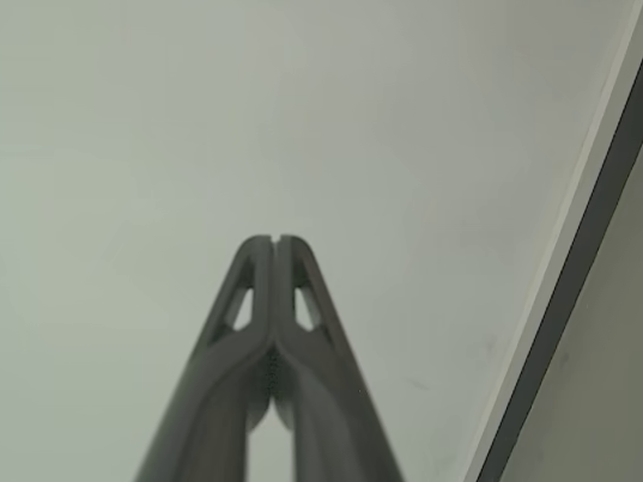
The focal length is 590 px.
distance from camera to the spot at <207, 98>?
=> The camera is 61.9cm from the spot at <207, 98>.
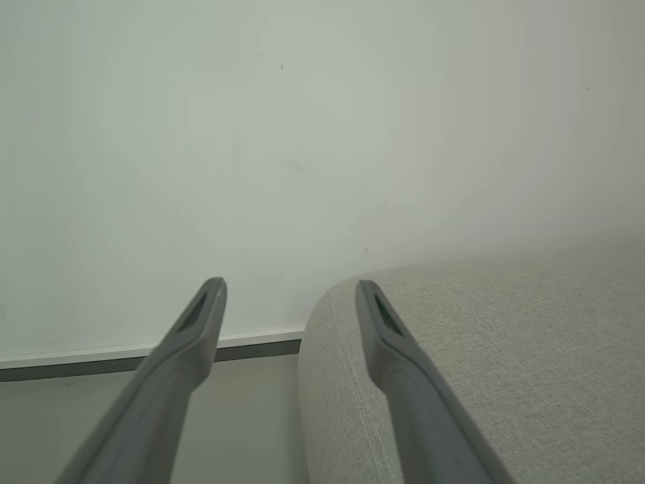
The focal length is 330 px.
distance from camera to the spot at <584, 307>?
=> The camera is 30.9cm from the spot at <584, 307>.
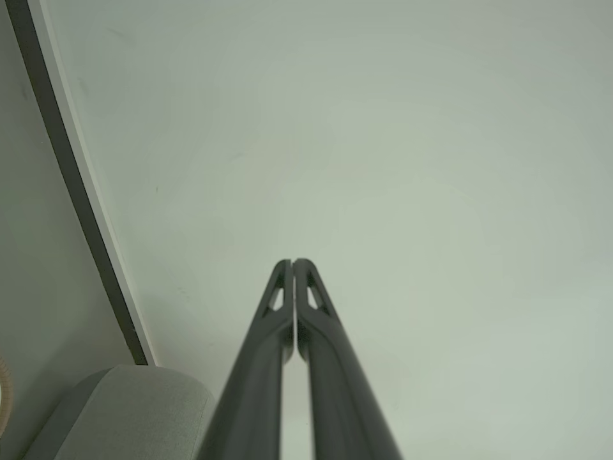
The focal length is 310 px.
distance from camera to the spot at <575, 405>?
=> The camera is 104.9cm from the spot at <575, 405>.
